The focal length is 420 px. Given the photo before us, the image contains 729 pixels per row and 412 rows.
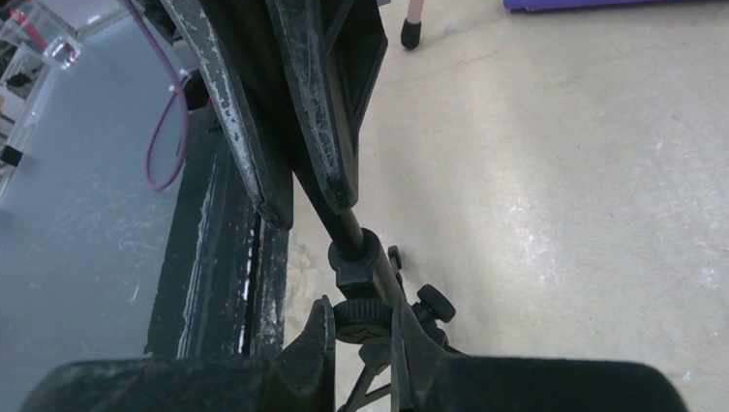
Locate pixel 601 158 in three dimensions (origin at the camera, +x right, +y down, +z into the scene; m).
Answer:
(0.169, -0.034, 0.295)

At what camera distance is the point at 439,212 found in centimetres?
33.2

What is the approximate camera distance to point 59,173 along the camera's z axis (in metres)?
0.631

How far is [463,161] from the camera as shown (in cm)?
34.3

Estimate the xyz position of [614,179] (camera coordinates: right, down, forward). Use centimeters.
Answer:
(17.2, -1.8, 28.4)

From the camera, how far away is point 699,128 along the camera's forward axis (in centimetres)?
27.5

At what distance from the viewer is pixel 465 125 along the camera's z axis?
0.360m

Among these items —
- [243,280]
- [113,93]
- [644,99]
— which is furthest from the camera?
[113,93]

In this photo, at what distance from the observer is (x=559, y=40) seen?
357 millimetres

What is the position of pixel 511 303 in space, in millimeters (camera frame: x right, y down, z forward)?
(98, 65, 277)

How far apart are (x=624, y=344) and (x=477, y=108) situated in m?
0.213

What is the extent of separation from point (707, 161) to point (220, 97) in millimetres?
305

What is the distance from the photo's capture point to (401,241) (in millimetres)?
336

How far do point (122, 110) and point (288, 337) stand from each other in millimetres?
489

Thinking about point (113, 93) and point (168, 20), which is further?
point (113, 93)

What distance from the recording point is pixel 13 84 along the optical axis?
112.8 centimetres

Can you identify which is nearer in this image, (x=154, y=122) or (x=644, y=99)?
(x=644, y=99)

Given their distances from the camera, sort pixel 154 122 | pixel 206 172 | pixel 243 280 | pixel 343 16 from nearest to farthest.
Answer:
pixel 343 16 < pixel 243 280 < pixel 206 172 < pixel 154 122

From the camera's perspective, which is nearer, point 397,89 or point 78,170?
point 397,89

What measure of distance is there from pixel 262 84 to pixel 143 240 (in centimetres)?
44.3

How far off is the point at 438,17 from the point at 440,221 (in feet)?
0.771

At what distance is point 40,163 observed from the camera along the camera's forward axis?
676 millimetres
